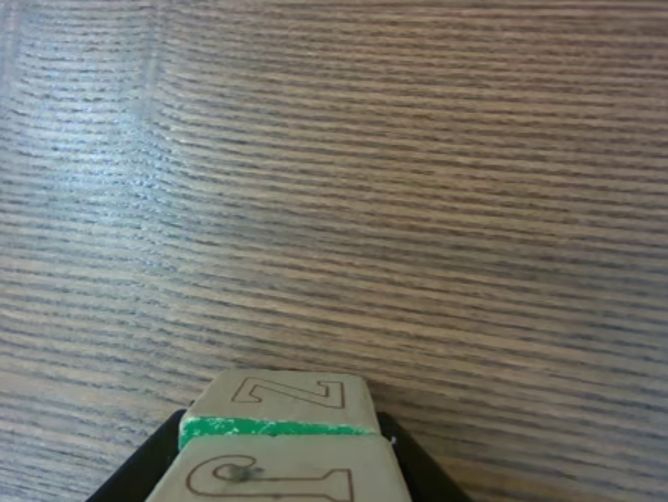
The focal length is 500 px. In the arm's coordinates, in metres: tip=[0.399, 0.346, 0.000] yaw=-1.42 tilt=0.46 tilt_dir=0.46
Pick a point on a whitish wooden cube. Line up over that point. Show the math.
Whitish wooden cube: at (282, 482)
Going straight down, the gripper lands at: (291, 415)
Error right in the image ≈ 0.006 m
Error up in the image ≈ 0.006 m (as if seen from straight overhead; perspective puts the point's pixel below the landing spot)
Image right, in the arm's axes = (cos(yaw), sin(yaw)) = (cos(-1.42), sin(-1.42)) = (0.150, -0.989)
Image up, in the arm's axes = (-sin(yaw), cos(yaw)) = (0.989, 0.150)
Move = error right × image right + error up × image up = 0.006 × (0.150, -0.989) + 0.006 × (0.989, 0.150) = (0.007, -0.005) m
New position = tip + move = (0.399, 0.346) + (0.007, -0.005) = (0.406, 0.341) m
Distance to move = √(0.007² + (-0.005)²) = 0.009 m
Lined up before the move (within 0.02 m)? 0.009 < 0.02, so yes
